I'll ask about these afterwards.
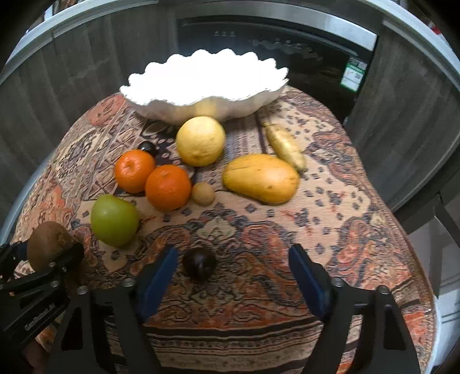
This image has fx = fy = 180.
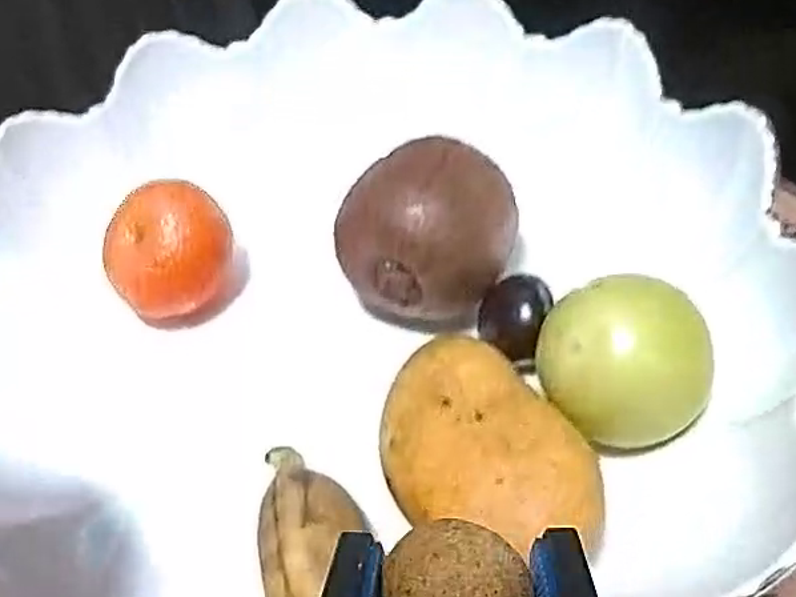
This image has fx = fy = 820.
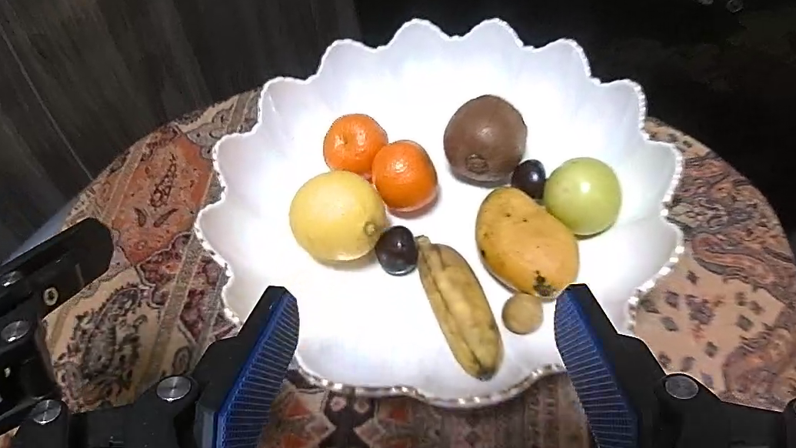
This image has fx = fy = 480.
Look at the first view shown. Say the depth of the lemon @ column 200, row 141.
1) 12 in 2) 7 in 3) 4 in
2
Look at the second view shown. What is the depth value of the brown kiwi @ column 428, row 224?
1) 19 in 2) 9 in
2
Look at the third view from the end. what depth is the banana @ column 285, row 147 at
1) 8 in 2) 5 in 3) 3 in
1
